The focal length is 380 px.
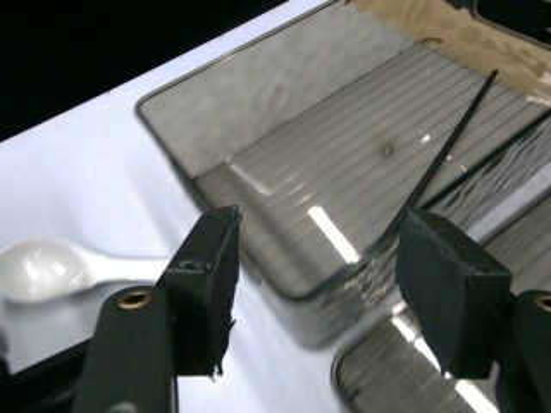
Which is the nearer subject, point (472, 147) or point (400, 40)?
point (472, 147)

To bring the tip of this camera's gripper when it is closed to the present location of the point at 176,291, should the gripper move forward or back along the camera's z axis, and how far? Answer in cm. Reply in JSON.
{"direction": "back", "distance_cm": 4.3}

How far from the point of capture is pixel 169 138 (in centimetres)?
24.1

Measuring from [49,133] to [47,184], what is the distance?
64 mm

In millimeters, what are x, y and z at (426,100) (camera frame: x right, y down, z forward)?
(115, -81, 283)

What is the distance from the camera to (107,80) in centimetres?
42.1

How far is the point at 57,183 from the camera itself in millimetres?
296

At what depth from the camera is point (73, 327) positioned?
22.4cm

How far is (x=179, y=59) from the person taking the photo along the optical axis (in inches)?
14.53

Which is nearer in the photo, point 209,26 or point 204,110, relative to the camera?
point 204,110

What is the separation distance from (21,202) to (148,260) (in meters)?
0.141

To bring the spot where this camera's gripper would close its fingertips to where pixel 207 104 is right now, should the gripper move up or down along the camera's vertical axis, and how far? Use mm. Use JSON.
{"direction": "up", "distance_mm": 73}

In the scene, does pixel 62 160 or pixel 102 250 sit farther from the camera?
pixel 62 160

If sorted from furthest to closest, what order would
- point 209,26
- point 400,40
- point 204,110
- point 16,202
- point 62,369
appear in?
point 209,26
point 400,40
point 16,202
point 204,110
point 62,369

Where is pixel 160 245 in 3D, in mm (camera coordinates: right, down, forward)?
(-75, 26, 248)

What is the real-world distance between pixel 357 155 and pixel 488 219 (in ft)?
0.302

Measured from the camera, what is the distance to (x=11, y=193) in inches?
11.71

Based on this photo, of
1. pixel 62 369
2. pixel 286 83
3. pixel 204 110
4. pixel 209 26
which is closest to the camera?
pixel 62 369

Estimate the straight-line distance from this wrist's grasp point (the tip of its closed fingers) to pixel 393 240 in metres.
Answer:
0.043

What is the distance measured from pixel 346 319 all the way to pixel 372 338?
0.022m

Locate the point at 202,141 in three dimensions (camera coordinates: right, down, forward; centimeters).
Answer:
(-5.0, -4.4, 25.9)

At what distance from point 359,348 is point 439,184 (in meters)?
0.117

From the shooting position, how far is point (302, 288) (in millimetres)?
214

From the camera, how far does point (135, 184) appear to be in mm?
283

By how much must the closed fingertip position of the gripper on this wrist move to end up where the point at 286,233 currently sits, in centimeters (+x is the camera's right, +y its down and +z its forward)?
(-0.4, 1.0, 12.4)

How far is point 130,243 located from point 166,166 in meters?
0.068

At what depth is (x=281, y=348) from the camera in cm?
19.8
